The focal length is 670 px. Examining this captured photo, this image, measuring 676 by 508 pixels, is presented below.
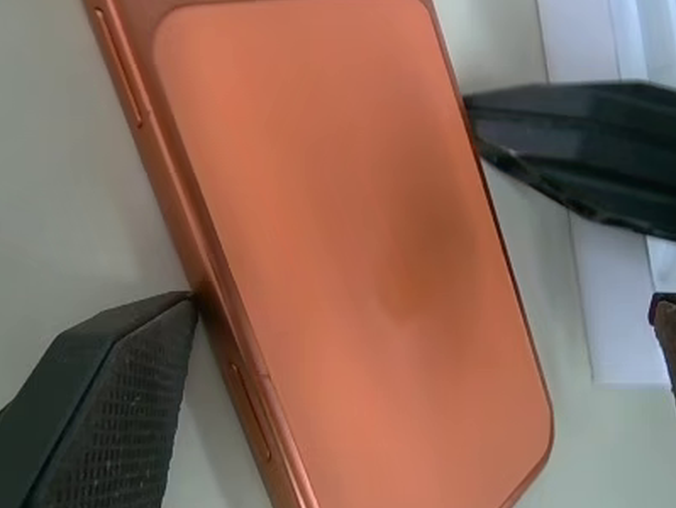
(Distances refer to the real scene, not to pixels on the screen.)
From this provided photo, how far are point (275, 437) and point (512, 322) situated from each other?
0.212 ft

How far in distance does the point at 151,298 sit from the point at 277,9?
49 mm

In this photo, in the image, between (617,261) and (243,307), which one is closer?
(243,307)

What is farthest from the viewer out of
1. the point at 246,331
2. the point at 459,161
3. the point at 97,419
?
the point at 459,161

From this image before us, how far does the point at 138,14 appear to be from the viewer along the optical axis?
0.293 feet

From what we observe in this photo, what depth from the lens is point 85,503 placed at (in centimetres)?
6.4

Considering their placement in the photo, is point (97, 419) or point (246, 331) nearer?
point (97, 419)

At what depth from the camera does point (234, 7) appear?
99 millimetres

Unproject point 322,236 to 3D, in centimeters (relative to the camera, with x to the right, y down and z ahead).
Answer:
(-0.2, -0.3, 10.6)

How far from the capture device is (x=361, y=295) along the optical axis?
0.11m

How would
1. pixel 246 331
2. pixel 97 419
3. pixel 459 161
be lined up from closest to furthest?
pixel 97 419, pixel 246 331, pixel 459 161

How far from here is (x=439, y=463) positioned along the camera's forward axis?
4.61 inches

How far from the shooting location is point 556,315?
0.547 ft

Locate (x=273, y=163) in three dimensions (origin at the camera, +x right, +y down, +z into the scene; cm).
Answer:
(-1.0, -1.4, 10.1)

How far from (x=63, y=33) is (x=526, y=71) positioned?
0.12m

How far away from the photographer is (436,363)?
0.12 meters

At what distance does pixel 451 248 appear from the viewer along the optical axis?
0.13 m

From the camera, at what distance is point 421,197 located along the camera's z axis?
124 mm

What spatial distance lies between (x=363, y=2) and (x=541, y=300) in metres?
0.09

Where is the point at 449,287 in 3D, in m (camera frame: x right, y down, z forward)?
(0.021, 0.006, 0.126)

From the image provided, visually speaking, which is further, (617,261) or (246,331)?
(617,261)

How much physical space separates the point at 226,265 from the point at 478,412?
61 mm

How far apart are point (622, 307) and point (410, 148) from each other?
0.276 feet
